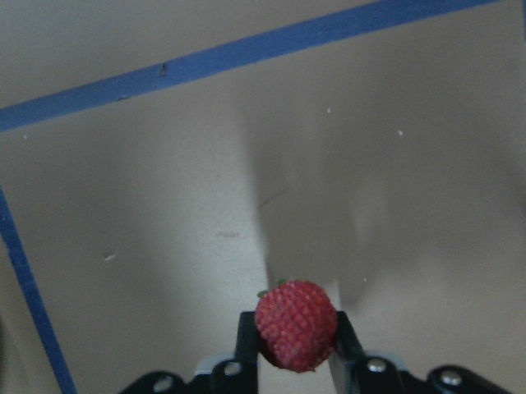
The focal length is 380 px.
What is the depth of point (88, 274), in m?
0.183
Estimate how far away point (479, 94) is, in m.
0.139
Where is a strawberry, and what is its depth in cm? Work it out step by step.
Location: (297, 322)
Edge pixels: (295, 281), (295, 371)
Size in the image = 371 - 281 = 90 px
True size: about 3.1 cm
Distance from the camera = focal length * true size / size in the image = 380 * 3.1 / 90 = 13.1 cm
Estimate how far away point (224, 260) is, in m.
0.170
